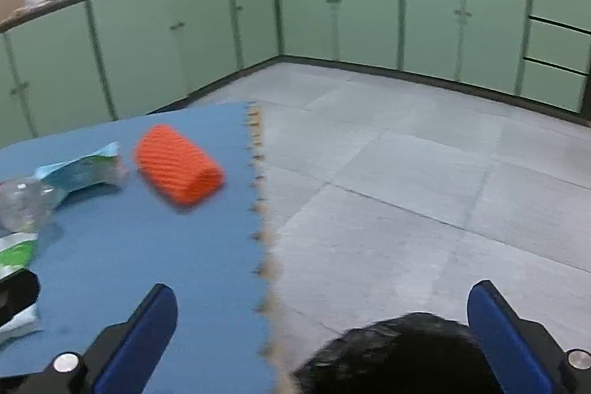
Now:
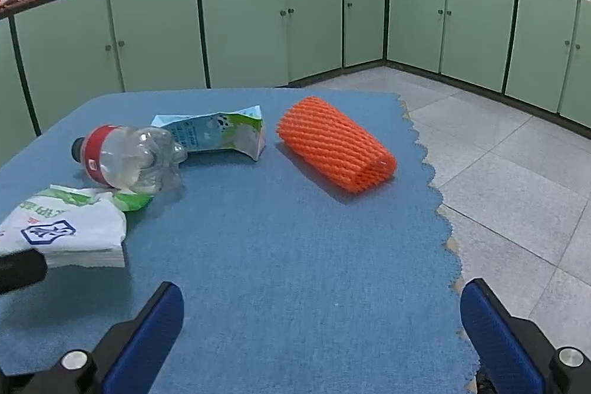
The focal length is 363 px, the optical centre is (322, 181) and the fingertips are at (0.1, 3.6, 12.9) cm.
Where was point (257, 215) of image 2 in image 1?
[116, 236]
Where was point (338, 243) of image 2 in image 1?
[172, 249]
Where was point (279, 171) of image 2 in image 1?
[136, 195]
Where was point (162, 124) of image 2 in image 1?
[44, 174]
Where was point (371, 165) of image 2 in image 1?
[201, 178]
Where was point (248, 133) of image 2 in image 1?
[108, 167]
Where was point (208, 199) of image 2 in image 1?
[82, 230]
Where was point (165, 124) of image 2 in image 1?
[46, 174]
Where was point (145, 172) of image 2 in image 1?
[31, 217]
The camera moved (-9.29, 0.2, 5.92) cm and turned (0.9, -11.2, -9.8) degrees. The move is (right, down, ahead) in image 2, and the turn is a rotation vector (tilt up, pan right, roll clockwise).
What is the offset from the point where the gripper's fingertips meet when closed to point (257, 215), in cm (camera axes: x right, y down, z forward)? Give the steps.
Match in image 1: (116, 236)
Lens distortion: too large to triangulate
Depth by eye ≈ 28.8 cm
Right of the camera = (x − centre x) × depth ÷ focal length = (257 − 322) × 28.8 ÷ 363 = -5.2 cm
Down from the camera = (y − centre y) × depth ÷ focal length = (215 − 181) × 28.8 ÷ 363 = 2.7 cm
From the fingertips = (right, down, depth) − fingertips = (-5.2, 2.7, 28.8) − (0.1, 3.6, 12.9) = (-5.3, -0.9, 15.9) cm
Between the fingers? no
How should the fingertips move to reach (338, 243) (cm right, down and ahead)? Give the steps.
Match in image 1: (172, 249)
Lens distortion: too large to triangulate
Depth by eye ≈ 25.9 cm
Right of the camera = (x − centre x) × depth ÷ focal length = (338 − 322) × 25.9 ÷ 363 = 1.1 cm
Down from the camera = (y − centre y) × depth ÷ focal length = (243 − 181) × 25.9 ÷ 363 = 4.4 cm
From the fingertips = (right, down, depth) − fingertips = (1.1, 4.4, 25.9) − (0.1, 3.6, 12.9) = (1.0, 0.8, 13.0) cm
Between the fingers? no
